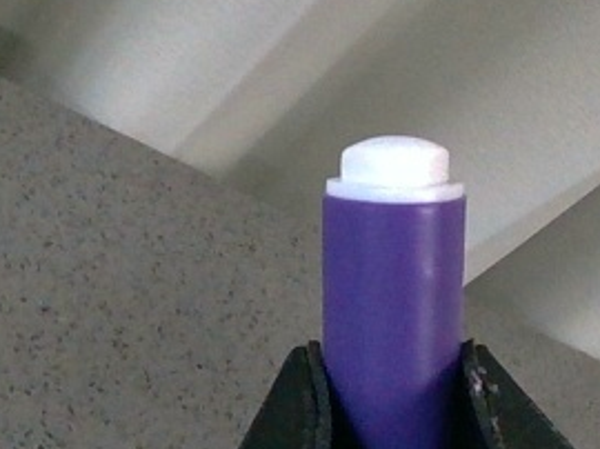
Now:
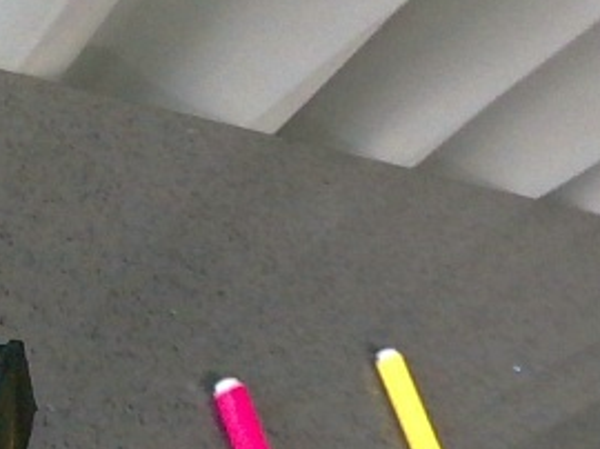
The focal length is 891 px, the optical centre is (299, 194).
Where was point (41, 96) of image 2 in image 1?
[194, 188]
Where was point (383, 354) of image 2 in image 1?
out of view
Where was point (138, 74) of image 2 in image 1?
[308, 192]
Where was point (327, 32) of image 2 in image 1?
[554, 165]
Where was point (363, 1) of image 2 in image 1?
out of view
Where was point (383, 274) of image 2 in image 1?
out of view
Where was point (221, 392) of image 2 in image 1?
out of view
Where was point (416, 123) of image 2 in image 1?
out of view
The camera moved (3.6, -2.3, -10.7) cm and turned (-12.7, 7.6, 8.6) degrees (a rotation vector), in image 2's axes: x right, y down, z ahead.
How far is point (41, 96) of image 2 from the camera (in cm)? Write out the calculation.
Same point in image 1: (194, 188)
Lens distortion: small
Without the rotation = (194, 188) rotated by (12.7, -7.6, -8.6) degrees = (52, 11)
Disparity in y = 11 - 96 = -85 px
Pixels from centre = 11 - 194 = -183 px
Depth = (focal length * move down - pixels from centre * move ahead) / disparity = (891 * (-2.3) - (-183) * (-10.7)) / (-85) = (-2049.3 - 1958.1) / (-85) = -4007.4 / (-85) = 47.1 cm
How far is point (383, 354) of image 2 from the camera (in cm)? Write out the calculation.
Same point in image 1: out of view, so can't triangulate
Depth ~ 52.3 cm
